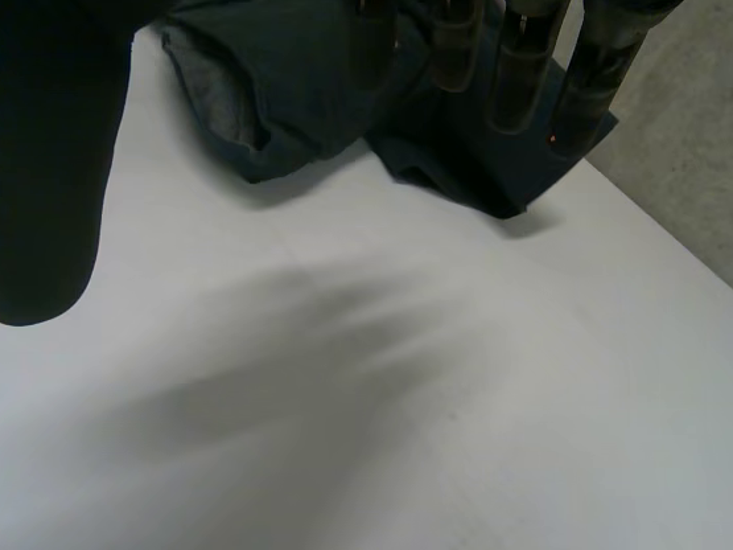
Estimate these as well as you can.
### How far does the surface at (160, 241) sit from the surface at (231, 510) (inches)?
7.0 in

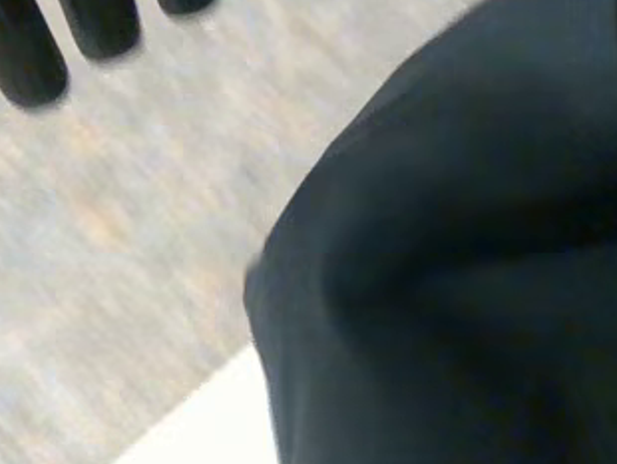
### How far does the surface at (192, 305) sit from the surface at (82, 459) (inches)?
5.8 in

